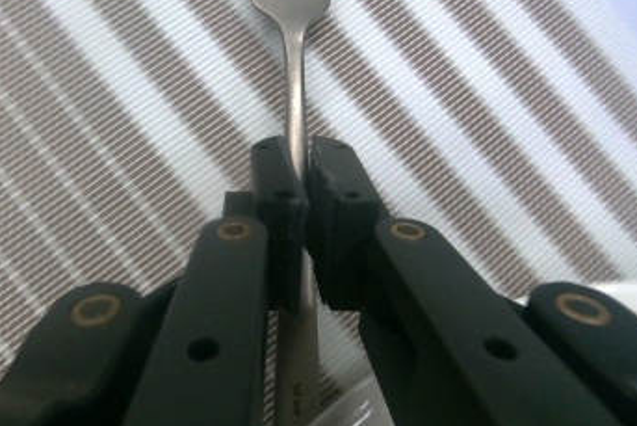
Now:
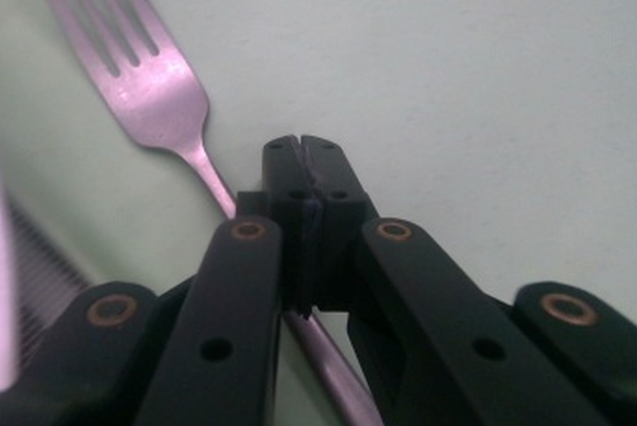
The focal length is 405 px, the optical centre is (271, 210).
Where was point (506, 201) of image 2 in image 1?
out of view
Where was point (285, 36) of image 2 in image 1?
out of view
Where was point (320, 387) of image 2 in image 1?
out of view
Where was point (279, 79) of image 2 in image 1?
out of view
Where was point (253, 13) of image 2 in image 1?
out of view
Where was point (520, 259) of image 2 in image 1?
out of view
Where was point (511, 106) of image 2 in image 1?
out of view
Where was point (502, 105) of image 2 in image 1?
out of view
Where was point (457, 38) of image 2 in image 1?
out of view
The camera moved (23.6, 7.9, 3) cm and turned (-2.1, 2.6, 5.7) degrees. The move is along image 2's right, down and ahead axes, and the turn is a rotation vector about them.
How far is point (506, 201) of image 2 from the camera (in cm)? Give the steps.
Same point in image 1: out of view, so can't triangulate
Estimated depth ≈ 12.4 cm
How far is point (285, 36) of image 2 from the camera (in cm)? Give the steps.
Same point in image 1: out of view, so can't triangulate
Estimated depth ≈ 11.8 cm
